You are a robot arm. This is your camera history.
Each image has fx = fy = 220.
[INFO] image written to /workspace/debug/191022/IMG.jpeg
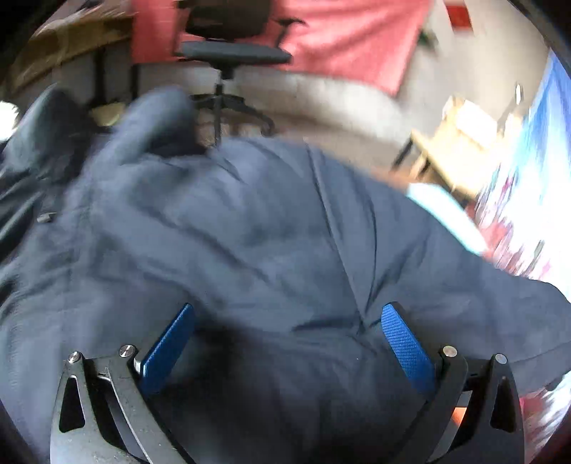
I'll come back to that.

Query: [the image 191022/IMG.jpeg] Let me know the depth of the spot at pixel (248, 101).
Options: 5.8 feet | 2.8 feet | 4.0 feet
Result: 4.0 feet
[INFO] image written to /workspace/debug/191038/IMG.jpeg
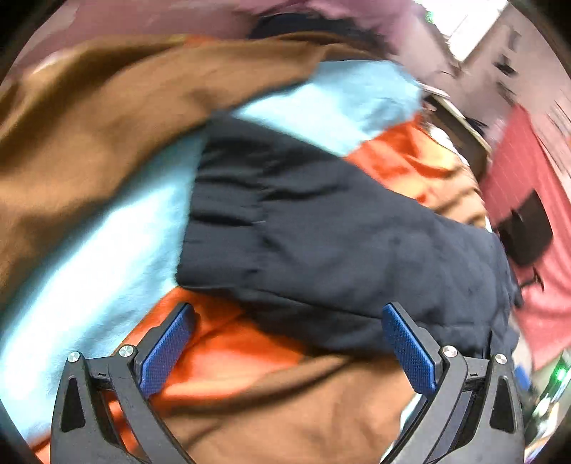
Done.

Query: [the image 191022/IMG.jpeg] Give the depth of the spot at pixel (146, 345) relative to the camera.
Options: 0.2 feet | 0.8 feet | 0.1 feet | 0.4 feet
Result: 0.2 feet
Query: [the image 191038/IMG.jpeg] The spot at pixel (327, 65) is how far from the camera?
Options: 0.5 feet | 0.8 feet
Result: 0.8 feet
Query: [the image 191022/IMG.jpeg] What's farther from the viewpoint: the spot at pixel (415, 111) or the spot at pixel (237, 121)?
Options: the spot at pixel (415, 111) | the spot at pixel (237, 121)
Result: the spot at pixel (415, 111)
